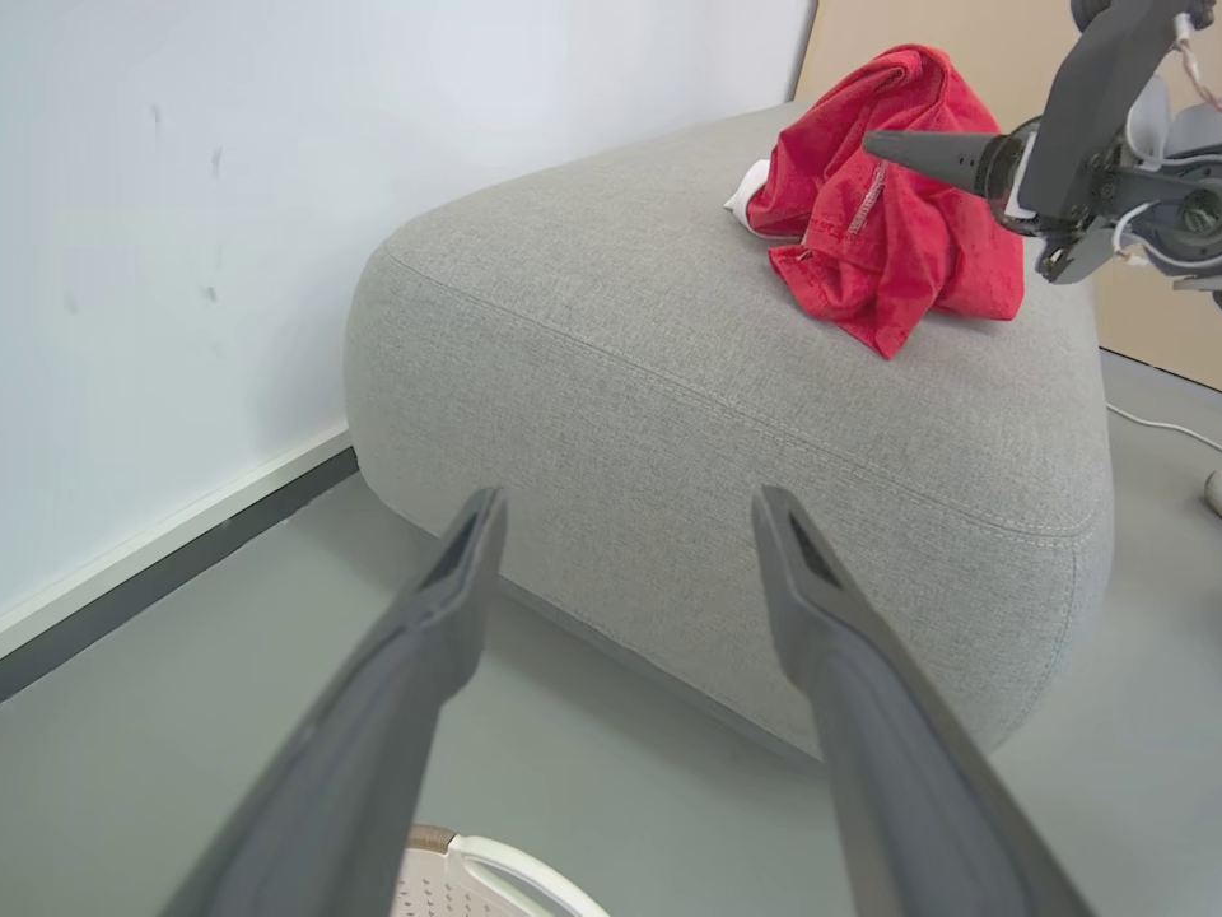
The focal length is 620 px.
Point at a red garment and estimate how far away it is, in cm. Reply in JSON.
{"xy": [904, 250], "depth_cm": 35.8}
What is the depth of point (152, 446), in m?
0.474
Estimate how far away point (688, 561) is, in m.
0.386
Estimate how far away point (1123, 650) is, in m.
0.669
